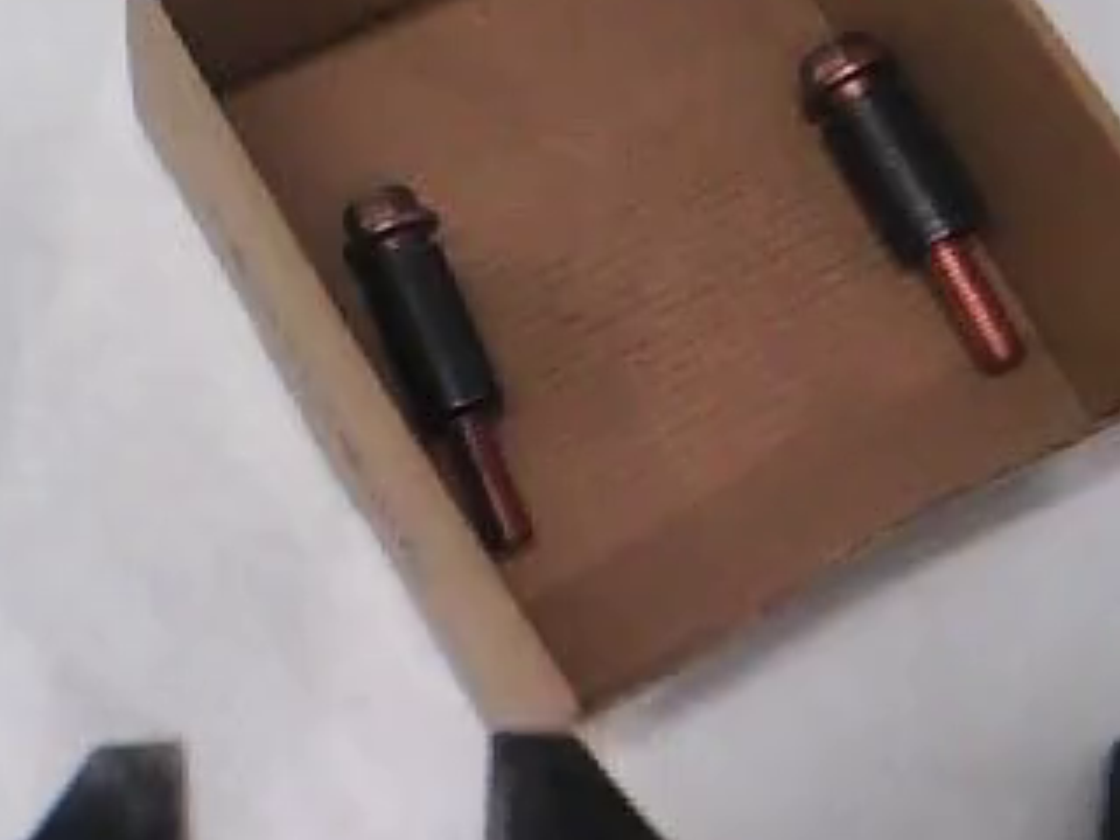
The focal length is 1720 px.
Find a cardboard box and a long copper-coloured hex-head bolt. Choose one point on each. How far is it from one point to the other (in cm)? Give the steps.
Cardboard box: pixel (551, 29), depth ≈ 37.3 cm
Long copper-coloured hex-head bolt: pixel (901, 169), depth ≈ 35.3 cm
Offset across the image ≈ 7.6 cm
Depth offset = 37.3 - 35.3 = 2.0 cm
Distance = √(offset across the image² + depth offset²) = √(7.6² + 2.0²) = 7.9 cm
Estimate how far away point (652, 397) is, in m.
0.35
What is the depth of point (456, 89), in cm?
36.7
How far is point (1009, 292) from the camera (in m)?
0.36
